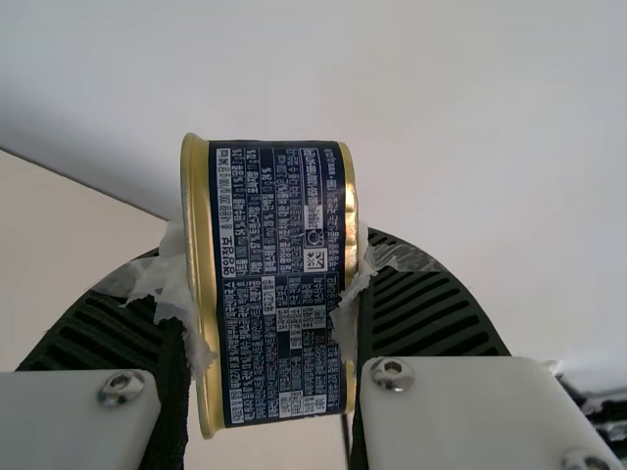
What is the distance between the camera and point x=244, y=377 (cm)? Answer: 10.6 centimetres
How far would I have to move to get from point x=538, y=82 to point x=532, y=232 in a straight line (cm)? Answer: 34.4 centimetres
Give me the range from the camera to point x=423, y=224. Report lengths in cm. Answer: 67.5 centimetres
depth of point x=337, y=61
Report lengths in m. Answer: 0.419 metres
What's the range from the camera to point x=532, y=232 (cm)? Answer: 70.4 centimetres
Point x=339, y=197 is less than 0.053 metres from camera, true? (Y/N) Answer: N
